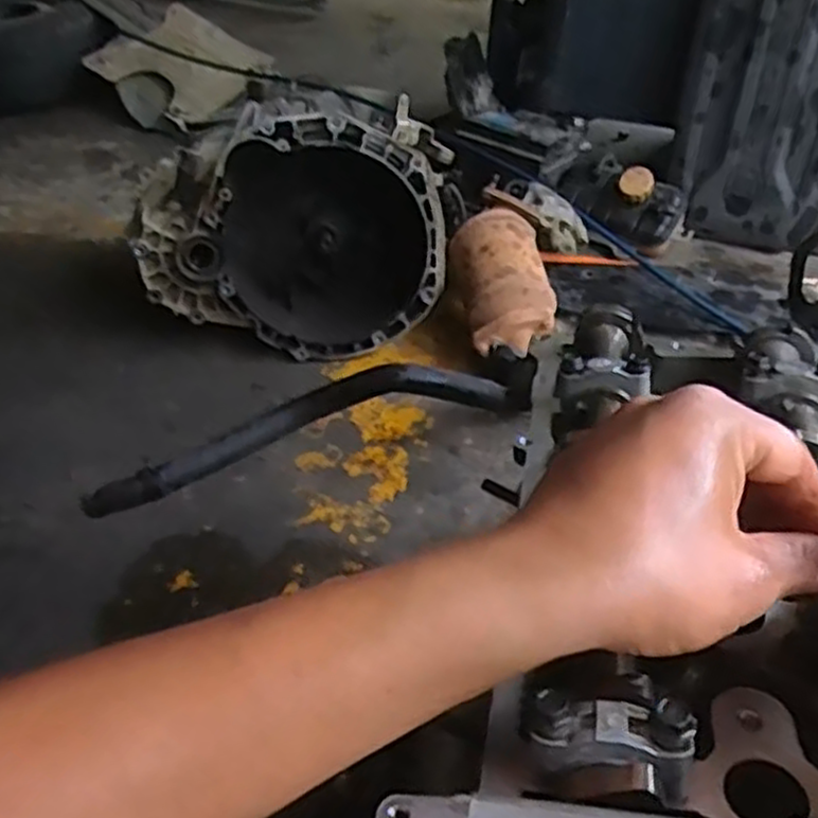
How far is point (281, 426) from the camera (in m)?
0.60
